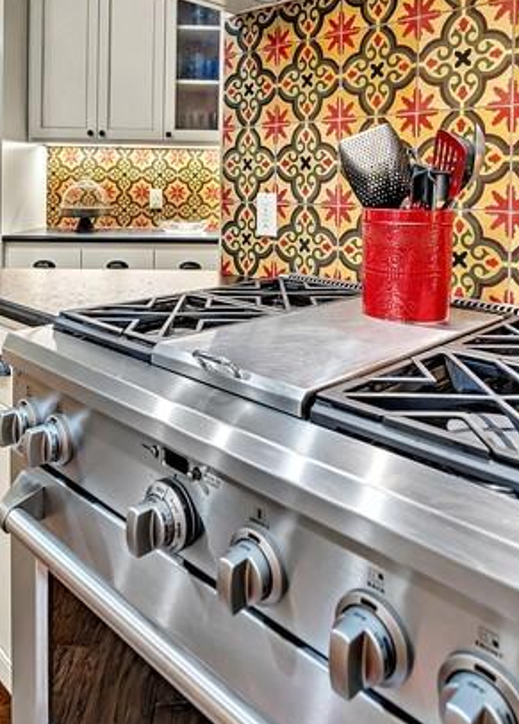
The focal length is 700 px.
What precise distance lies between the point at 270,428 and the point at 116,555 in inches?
12.3

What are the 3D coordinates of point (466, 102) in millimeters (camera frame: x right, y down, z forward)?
(384, -481, 1237)

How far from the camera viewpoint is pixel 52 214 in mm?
3758

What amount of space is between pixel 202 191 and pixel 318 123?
2.31 metres

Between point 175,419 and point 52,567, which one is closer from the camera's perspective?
point 175,419

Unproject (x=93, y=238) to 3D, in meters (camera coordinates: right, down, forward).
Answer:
(-0.76, -0.57, 3.17)

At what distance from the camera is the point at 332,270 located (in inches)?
60.1

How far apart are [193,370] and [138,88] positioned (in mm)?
2915

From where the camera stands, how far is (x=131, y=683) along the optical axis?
0.91m

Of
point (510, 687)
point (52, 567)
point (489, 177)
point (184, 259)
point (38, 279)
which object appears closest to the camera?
point (510, 687)

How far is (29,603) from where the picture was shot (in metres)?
1.11

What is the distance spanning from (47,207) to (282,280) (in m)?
2.64

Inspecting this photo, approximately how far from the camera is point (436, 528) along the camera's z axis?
0.51 meters

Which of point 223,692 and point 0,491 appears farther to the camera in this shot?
point 0,491

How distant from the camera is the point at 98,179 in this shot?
3716 millimetres

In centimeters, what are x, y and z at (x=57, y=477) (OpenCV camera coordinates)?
(-28, 15, 100)

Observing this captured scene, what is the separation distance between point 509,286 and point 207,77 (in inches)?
102

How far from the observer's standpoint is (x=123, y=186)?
3.72 metres

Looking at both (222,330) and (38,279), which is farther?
(38,279)

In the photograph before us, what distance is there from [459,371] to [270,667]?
1.19 ft

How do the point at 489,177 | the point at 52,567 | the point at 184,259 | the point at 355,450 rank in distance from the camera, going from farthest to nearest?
the point at 184,259
the point at 489,177
the point at 52,567
the point at 355,450

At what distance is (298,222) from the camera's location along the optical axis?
1.57 metres

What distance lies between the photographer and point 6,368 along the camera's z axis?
4.42 ft
